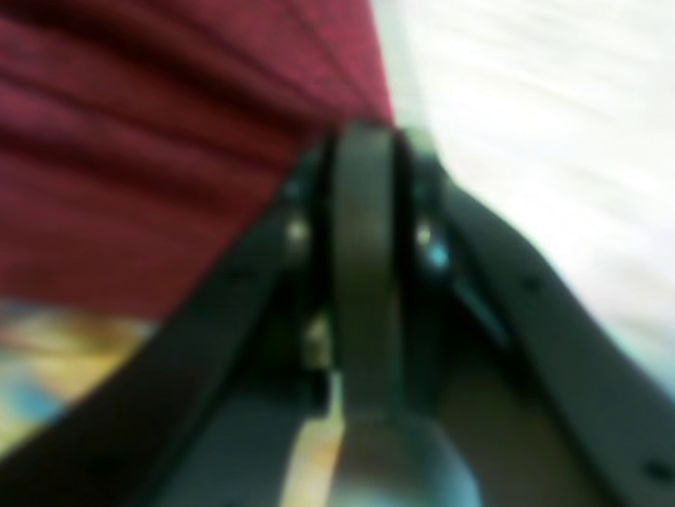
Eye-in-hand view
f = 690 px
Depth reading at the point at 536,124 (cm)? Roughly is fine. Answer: The camera is 14 cm from the point at 536,124.
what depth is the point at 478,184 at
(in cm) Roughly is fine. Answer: Depth: 14 cm.
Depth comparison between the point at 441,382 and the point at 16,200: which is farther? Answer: The point at 16,200 is further away.
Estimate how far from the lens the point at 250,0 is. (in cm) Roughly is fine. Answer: It's roughly 14 cm from the lens.
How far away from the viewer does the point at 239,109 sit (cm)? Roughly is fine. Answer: It's 14 cm away.
